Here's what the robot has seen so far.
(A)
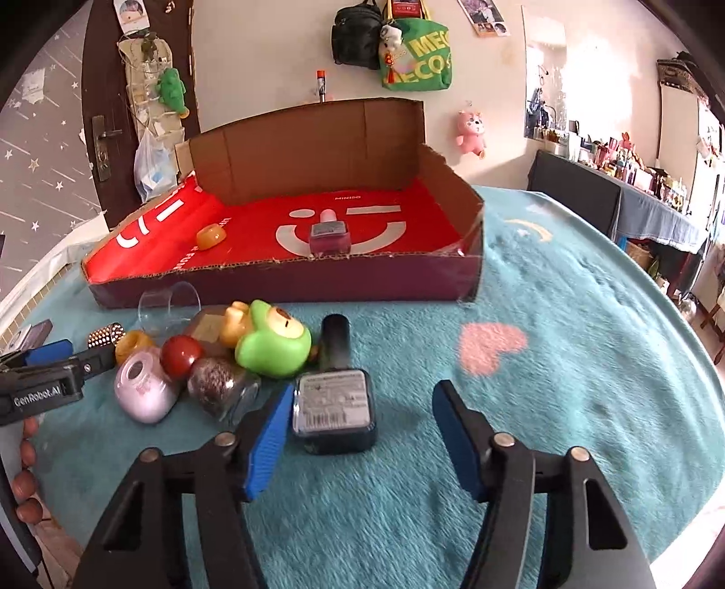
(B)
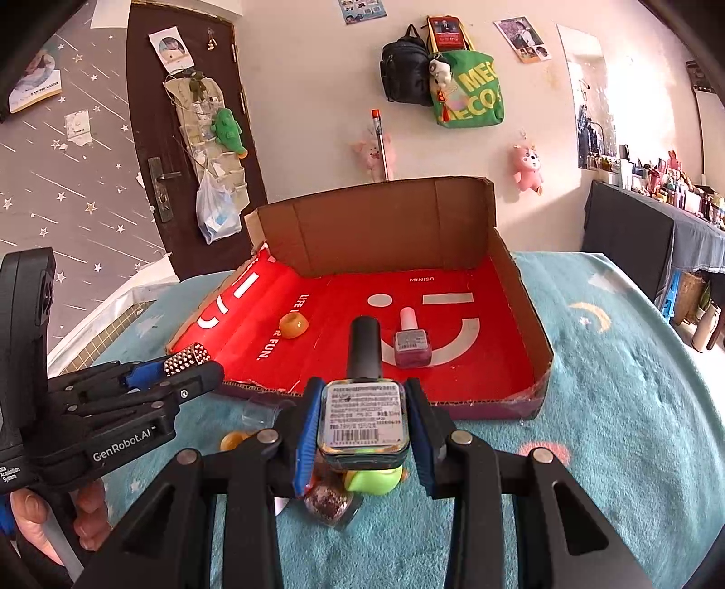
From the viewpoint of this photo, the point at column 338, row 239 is 41 centimeters away.
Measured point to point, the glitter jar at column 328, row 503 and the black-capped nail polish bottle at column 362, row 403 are 9 centimeters apart.
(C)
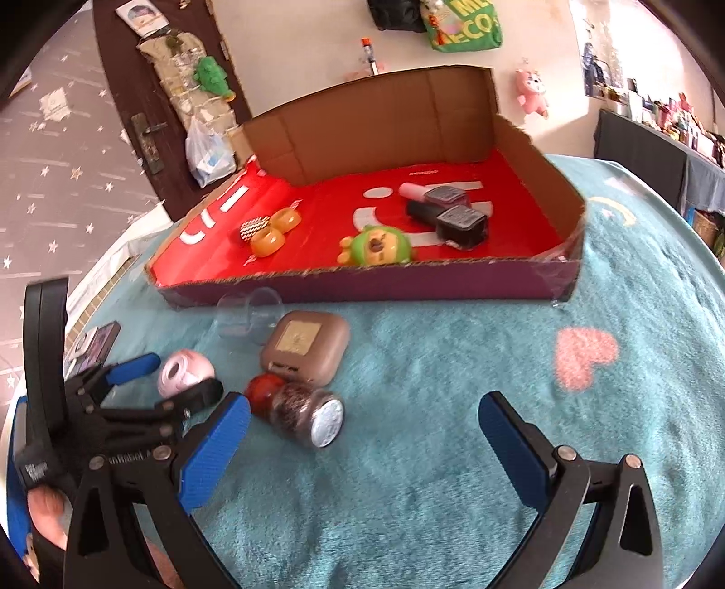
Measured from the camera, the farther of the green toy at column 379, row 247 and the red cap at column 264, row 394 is the green toy.
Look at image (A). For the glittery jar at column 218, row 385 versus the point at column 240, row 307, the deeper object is the point at column 240, row 307.
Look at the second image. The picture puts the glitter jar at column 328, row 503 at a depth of 14 centimeters.
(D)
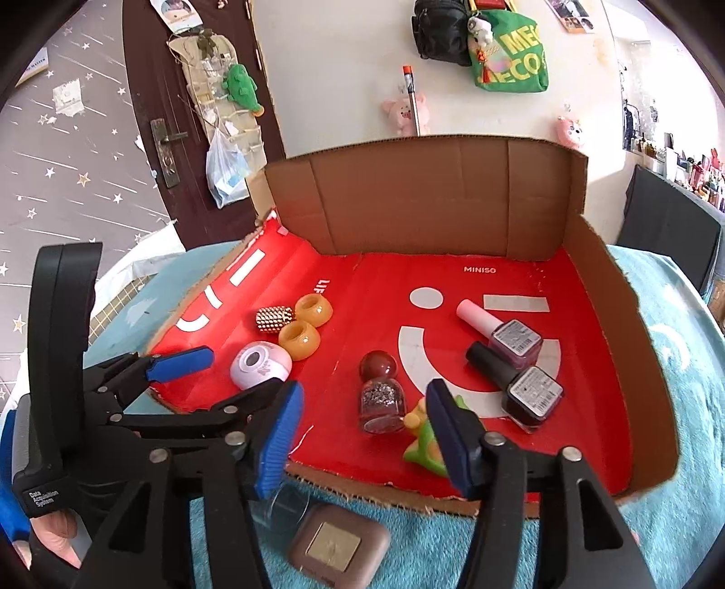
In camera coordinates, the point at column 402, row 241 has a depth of 32 centimeters.
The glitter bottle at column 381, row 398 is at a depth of 16 centimeters.
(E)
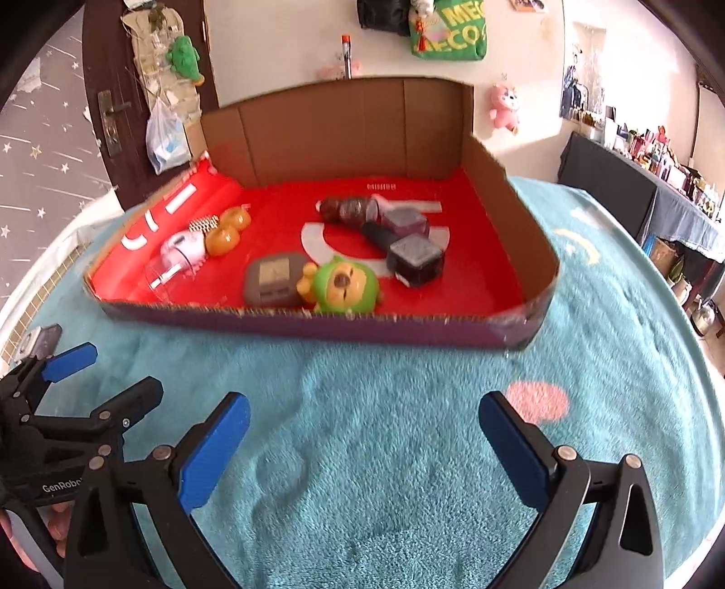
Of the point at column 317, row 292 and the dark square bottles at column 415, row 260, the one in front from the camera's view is the point at column 317, row 292.
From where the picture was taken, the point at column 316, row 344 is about 17 centimeters away.
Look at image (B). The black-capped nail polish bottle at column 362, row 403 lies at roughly 10 centimeters from the camera.
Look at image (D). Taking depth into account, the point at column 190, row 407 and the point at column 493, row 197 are 35 centimeters apart.
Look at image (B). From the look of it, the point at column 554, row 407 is 18 centimeters from the camera.
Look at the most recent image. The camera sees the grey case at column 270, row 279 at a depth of 18 centimeters.
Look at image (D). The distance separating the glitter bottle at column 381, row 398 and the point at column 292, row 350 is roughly 10 centimeters.
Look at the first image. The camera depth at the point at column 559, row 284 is 19 centimeters.
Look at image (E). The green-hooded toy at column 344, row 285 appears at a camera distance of 16 centimeters.
